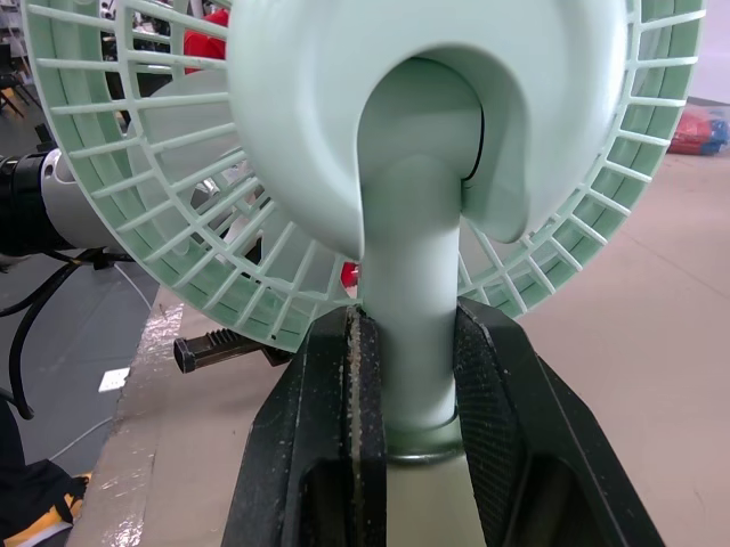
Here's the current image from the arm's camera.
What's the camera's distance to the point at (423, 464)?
9 centimeters
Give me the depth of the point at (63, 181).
23 centimeters
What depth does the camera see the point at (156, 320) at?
32 centimeters
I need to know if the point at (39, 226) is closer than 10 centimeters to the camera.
No
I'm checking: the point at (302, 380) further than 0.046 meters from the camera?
Yes
